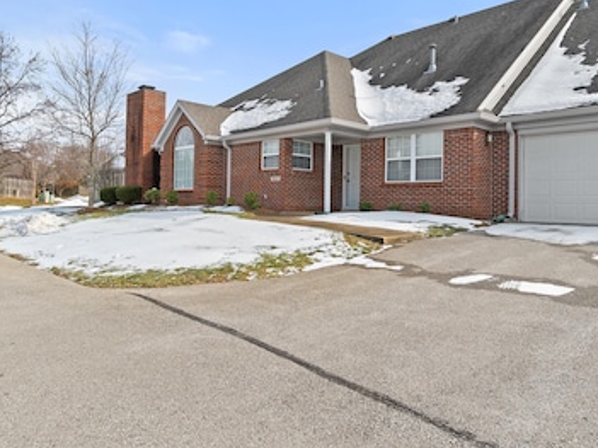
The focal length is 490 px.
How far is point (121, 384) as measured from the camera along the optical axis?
3.53 m

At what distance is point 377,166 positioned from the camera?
1499 cm

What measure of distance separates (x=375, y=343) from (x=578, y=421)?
1736 millimetres

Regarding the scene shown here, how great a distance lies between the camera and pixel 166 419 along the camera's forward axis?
117 inches

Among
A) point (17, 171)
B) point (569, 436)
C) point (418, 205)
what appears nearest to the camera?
point (569, 436)

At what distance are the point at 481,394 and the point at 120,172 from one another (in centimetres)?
4831

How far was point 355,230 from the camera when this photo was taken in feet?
34.7

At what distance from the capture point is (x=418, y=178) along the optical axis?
13.9 m

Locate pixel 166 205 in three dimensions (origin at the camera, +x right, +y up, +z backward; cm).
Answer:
(-535, 80, -1972)

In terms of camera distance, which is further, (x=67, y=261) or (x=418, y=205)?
(x=418, y=205)

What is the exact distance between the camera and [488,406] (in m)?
3.07

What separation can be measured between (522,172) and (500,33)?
5648mm

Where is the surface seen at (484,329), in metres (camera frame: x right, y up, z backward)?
(1.72, -0.97, -4.55)

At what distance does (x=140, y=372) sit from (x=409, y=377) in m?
2.00

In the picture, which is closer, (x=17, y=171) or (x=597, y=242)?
(x=597, y=242)

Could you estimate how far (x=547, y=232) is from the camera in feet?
34.6

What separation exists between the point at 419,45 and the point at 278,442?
708 inches

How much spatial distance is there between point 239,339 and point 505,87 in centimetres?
1175

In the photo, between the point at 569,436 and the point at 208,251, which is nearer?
the point at 569,436

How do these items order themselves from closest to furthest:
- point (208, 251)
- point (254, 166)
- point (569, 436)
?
point (569, 436) < point (208, 251) < point (254, 166)

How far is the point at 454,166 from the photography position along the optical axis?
12.9 meters

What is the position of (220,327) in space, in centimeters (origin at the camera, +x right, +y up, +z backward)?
(-77, -102, -488)

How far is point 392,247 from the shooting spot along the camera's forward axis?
9390 mm
